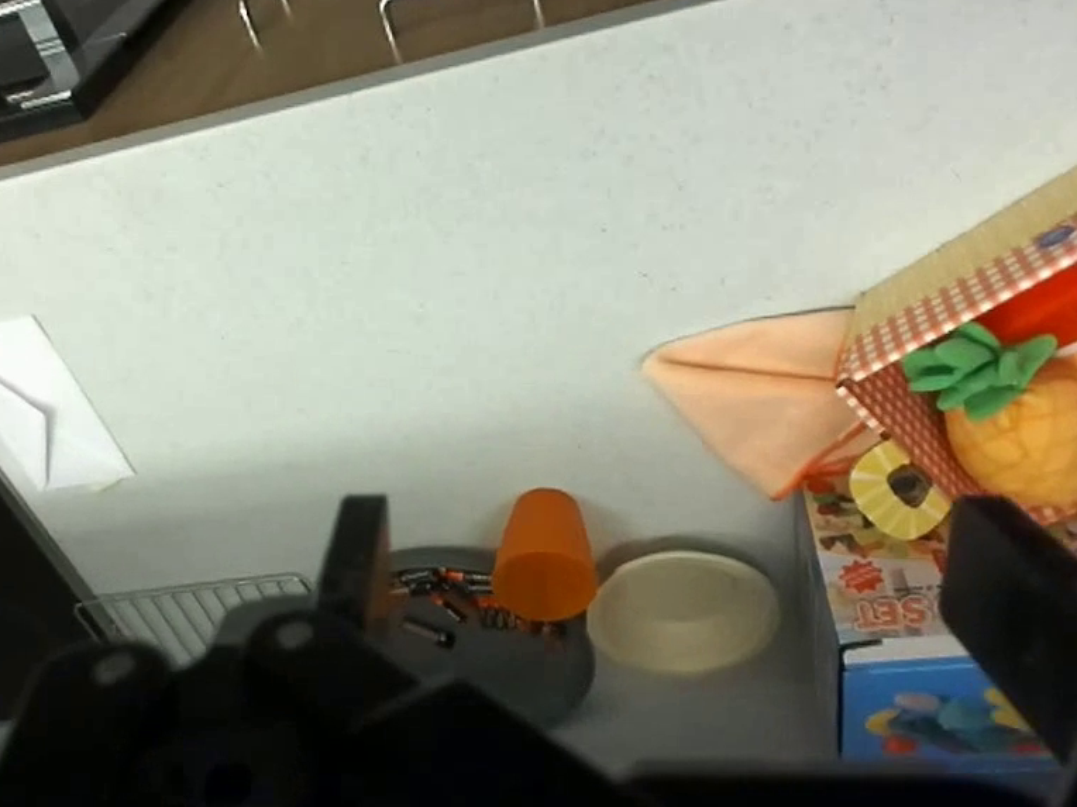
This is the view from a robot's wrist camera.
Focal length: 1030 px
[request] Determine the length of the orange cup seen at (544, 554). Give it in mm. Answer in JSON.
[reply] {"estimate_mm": 102}
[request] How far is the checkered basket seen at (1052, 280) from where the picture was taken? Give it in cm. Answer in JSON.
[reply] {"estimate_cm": 59.3}
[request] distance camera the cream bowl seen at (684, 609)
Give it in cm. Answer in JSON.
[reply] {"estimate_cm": 87.5}
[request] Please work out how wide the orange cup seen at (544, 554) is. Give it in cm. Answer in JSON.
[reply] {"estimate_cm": 7.2}
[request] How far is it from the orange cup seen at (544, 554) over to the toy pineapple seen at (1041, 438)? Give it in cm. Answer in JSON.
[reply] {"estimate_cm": 32.5}
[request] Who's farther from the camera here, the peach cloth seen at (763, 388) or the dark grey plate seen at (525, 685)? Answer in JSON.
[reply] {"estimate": "dark grey plate"}
